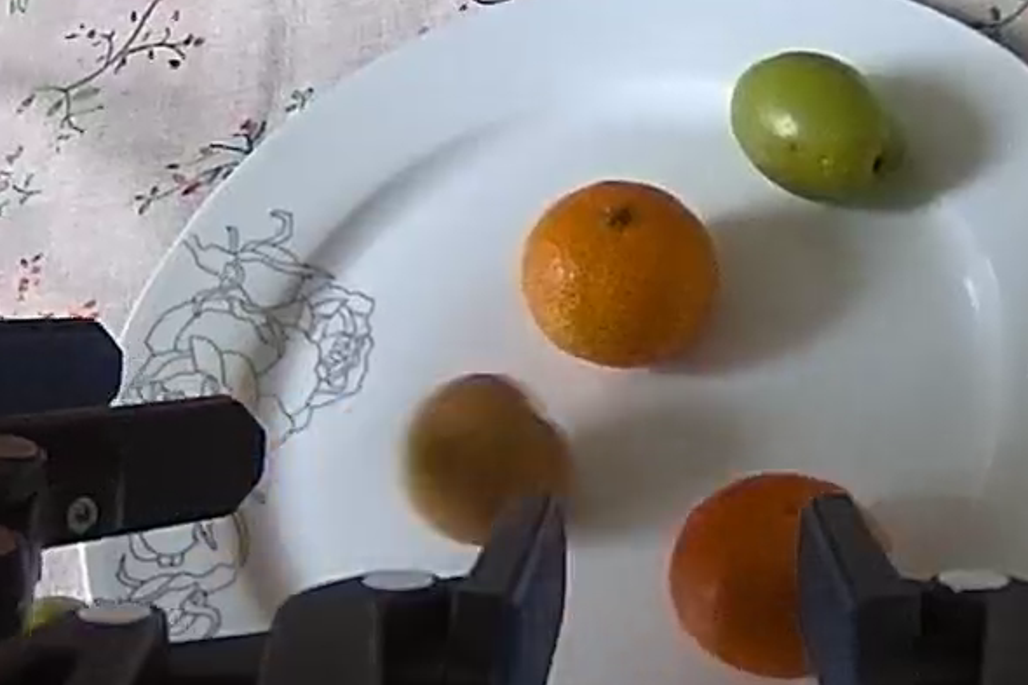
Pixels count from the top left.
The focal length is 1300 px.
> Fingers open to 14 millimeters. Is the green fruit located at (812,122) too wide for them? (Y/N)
Y
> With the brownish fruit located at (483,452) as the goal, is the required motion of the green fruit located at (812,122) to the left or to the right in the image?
left
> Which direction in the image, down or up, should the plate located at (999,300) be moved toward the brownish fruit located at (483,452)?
down
